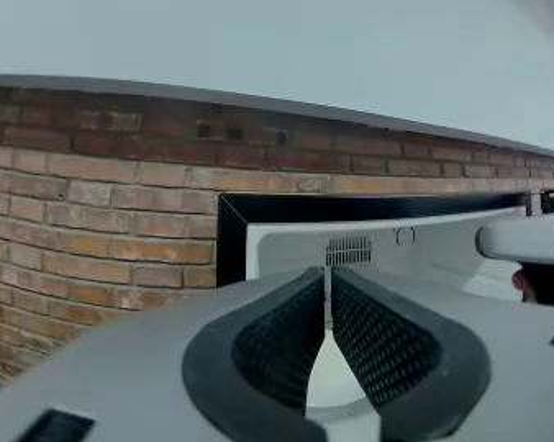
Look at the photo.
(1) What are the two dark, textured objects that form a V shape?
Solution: Gripper fingers
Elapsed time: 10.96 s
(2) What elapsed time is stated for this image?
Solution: The stated elapsed time is 10.96 s.
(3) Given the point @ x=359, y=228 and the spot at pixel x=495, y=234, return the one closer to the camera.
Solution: the spot at pixel x=495, y=234
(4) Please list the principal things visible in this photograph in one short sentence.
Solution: The photograph shows a brick wall, a white compartment with a black frame, a pale surface along the top, and a gripper with two dark fingers.
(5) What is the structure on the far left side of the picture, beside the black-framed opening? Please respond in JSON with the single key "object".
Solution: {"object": "brick wall"}
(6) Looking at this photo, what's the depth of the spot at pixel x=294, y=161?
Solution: 60.3 cm
